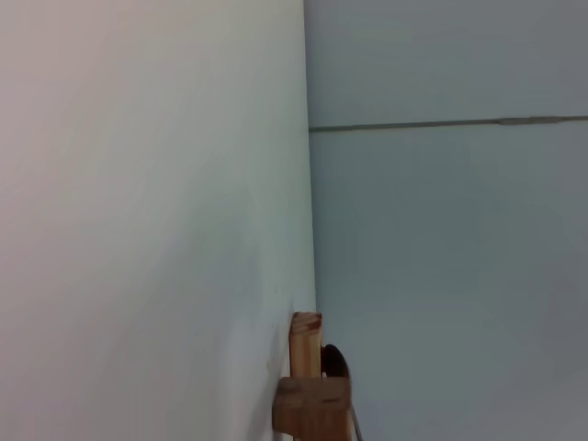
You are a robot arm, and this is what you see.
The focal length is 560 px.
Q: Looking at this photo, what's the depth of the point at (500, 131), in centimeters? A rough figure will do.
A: 47 cm.
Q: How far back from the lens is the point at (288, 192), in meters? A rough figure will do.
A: 0.32 m.
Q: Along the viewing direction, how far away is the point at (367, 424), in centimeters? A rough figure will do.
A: 57 cm.
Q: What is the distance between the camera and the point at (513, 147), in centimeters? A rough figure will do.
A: 47 cm.
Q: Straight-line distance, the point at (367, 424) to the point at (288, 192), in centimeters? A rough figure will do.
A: 34 cm.
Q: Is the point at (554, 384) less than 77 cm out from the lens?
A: Yep.
